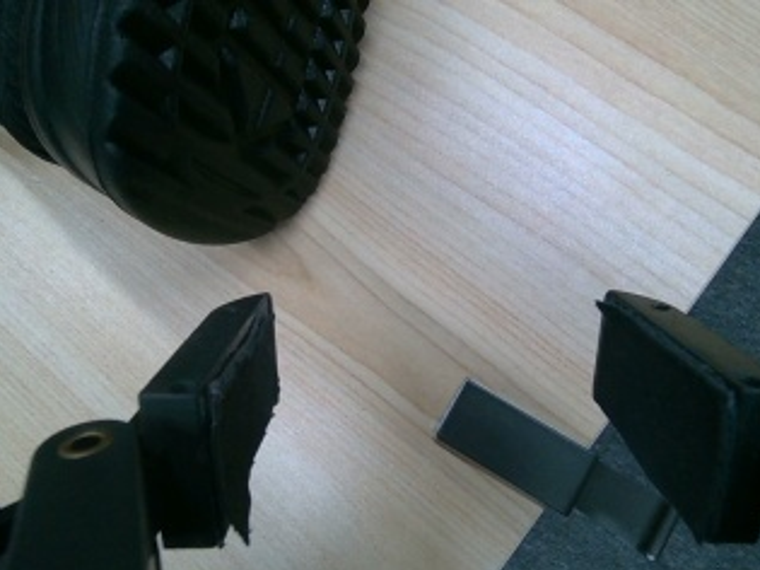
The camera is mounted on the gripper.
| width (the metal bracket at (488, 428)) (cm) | 2.0 |
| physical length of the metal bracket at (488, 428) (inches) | 2.9 |
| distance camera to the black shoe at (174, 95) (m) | 0.109 |
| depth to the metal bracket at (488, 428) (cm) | 16.1 |
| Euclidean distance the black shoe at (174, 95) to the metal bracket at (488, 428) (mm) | 123 |
